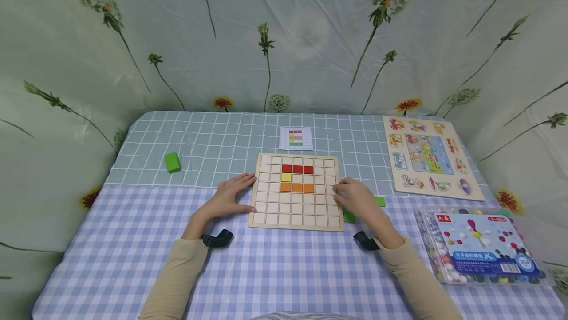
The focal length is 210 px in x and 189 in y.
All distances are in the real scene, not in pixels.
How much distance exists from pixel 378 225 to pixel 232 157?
1.322 feet

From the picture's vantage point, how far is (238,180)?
20.35 inches

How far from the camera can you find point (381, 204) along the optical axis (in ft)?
1.71

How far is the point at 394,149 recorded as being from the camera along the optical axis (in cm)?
61.2

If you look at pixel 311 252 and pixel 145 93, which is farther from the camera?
pixel 145 93

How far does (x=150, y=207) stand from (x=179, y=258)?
19.2 centimetres

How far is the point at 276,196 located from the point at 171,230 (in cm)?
25.1

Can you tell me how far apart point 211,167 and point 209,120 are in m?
0.19

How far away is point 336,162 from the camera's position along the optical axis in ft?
1.89

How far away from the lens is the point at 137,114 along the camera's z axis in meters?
0.68

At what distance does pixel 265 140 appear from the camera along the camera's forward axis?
615mm

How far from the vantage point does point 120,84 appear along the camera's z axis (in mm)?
578

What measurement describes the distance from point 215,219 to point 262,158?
0.687 feet

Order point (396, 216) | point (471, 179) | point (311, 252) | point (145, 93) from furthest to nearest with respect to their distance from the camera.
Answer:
point (145, 93)
point (471, 179)
point (396, 216)
point (311, 252)

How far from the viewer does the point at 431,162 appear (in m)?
0.59

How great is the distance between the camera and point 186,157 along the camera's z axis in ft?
1.88

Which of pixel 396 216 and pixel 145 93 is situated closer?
pixel 396 216

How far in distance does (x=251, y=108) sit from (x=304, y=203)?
1.325 ft

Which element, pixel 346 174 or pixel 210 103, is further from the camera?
pixel 210 103

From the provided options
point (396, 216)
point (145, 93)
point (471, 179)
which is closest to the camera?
point (396, 216)

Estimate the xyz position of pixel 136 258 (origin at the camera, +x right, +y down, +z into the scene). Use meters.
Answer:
(-0.316, 0.228, 0.435)

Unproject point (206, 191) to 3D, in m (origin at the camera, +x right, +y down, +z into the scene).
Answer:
(-0.203, 0.088, 0.523)

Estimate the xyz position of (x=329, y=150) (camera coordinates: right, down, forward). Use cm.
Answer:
(12.4, -3.1, 60.6)
